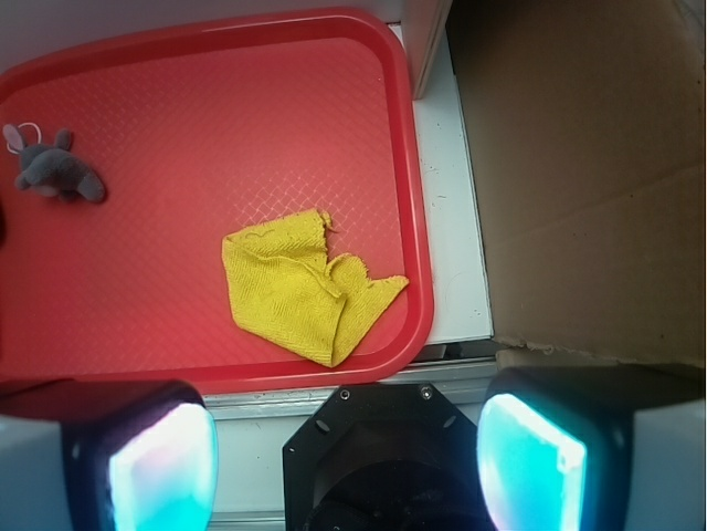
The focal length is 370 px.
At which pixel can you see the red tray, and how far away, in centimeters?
[410, 199], 31.4 centimeters

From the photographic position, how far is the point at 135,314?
319mm

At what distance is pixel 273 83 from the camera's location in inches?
13.13

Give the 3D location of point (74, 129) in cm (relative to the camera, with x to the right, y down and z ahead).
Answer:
(-25.1, -13.5, 33.0)

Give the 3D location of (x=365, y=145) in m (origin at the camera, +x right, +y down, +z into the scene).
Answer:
(0.027, -0.114, 0.331)

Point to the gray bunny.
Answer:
(54, 168)

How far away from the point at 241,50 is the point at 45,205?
23.7 centimetres

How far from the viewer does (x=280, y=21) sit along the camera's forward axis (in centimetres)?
31.5

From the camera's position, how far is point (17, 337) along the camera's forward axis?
0.317 m

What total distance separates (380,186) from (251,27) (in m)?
0.185

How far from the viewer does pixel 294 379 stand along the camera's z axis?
0.305 meters

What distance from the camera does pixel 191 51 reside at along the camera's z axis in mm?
331

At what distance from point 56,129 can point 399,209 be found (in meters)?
0.337

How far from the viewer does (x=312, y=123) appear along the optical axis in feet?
1.089

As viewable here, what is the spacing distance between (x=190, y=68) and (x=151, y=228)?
15.7 cm

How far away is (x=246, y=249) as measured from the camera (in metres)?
0.311

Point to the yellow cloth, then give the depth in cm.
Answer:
(298, 290), 30.8 cm
